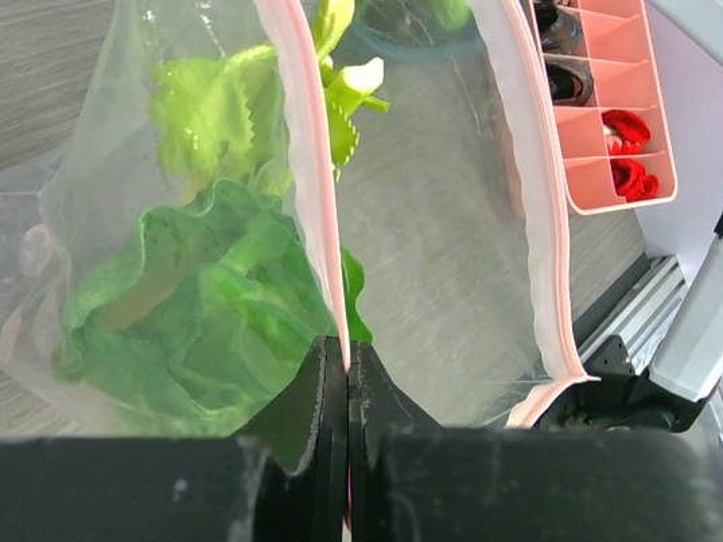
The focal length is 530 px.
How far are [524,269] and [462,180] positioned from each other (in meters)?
0.134

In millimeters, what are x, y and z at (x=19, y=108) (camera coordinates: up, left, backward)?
(113, 237, -362)

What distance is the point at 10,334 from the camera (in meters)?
0.348

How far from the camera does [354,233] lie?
501mm

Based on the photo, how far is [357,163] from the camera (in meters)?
0.512

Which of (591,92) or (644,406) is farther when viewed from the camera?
(591,92)

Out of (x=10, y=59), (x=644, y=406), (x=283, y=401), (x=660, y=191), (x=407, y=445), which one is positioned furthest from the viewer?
(x=660, y=191)

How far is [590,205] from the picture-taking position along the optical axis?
2.036ft

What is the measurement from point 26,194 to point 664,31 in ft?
2.445

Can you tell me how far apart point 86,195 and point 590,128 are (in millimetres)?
542

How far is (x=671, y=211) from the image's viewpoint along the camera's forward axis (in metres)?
0.793

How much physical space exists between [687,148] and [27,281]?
79.9cm

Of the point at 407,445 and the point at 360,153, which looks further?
the point at 360,153

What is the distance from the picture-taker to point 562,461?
0.033 metres

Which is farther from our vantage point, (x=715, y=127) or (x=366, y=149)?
(x=715, y=127)

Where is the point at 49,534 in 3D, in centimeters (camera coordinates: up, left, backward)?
(-1.5, 1.8, -2.9)

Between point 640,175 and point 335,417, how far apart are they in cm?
69.6

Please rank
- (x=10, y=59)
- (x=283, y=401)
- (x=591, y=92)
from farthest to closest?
(x=591, y=92), (x=10, y=59), (x=283, y=401)

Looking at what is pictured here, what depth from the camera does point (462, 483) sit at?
0.032m

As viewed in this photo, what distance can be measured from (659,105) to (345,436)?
2.454 feet

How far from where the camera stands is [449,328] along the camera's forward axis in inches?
21.77

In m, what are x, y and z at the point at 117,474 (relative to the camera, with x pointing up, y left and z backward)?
(-0.012, 0.015, -0.032)

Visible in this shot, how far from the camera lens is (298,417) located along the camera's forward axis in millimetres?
87
